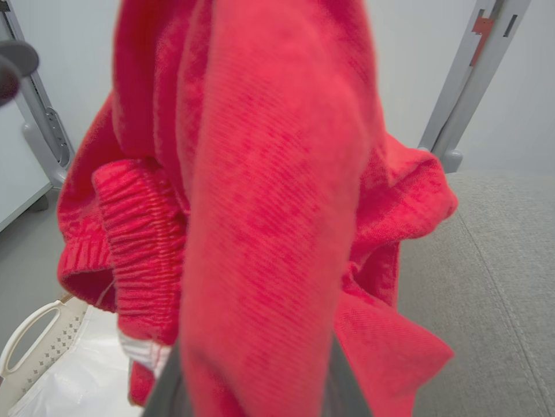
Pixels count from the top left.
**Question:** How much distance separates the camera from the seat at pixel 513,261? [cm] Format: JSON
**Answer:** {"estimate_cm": 29.3}

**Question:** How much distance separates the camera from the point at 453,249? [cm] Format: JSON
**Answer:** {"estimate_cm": 33.7}

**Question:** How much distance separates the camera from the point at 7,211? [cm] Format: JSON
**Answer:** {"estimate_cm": 60.5}

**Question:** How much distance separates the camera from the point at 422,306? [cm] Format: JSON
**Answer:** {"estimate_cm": 33.5}

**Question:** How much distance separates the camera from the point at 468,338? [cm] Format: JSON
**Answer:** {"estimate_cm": 27.2}

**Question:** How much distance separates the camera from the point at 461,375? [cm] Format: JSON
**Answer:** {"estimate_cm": 26.1}

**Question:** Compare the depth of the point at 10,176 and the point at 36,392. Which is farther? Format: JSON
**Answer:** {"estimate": "point at 10,176"}

